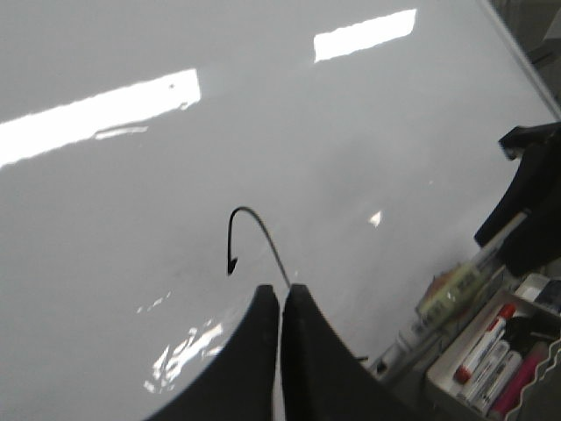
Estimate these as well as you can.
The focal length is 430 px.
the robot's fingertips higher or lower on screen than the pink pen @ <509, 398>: Higher
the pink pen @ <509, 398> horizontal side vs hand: Right
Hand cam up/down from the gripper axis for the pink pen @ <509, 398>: Down
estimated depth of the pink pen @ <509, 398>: 17.8 inches
